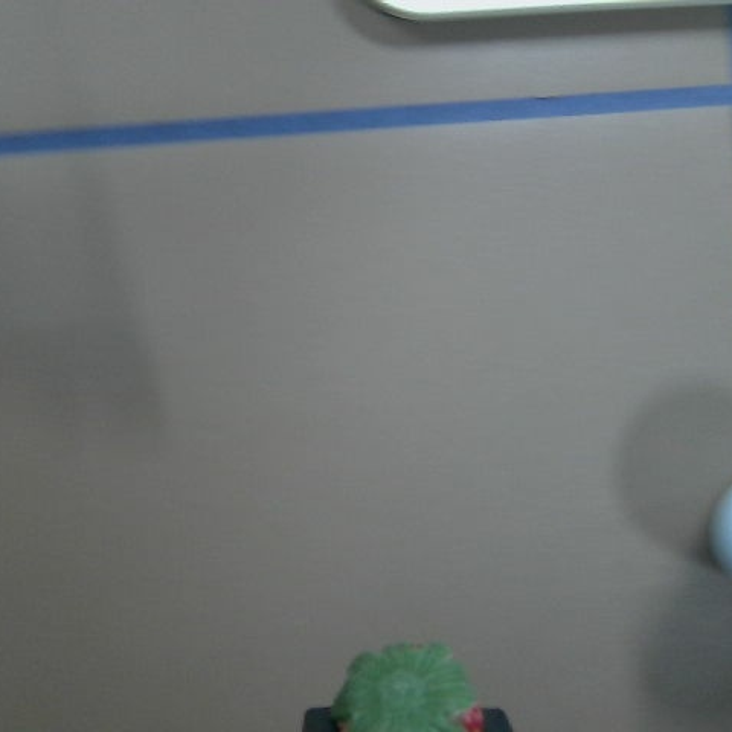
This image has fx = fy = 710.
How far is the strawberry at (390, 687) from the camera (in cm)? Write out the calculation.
Physical size ≈ 2.6 cm
Endpoints: (343, 687), (470, 687)
Apparent size = 470 − 343 = 127 px
Depth = focal length × physical size / apparent size = 710 × 2.6 / 127 = 14.5 cm
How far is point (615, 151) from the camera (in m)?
0.330
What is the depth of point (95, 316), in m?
0.310
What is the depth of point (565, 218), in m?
0.328
